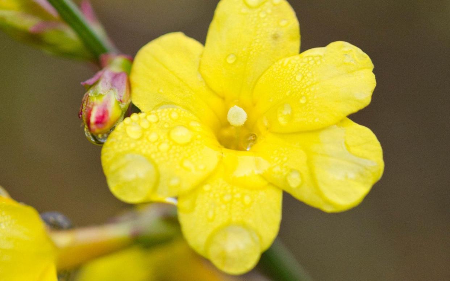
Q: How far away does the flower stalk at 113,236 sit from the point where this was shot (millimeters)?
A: 76 millimeters
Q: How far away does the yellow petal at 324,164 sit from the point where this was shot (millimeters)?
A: 62 millimeters
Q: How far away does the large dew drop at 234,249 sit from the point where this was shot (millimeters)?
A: 57 millimeters
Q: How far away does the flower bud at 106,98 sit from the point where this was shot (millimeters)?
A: 64 millimeters
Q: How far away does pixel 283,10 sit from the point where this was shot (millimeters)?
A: 68 millimeters
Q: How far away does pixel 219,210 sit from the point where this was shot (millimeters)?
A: 59 millimeters
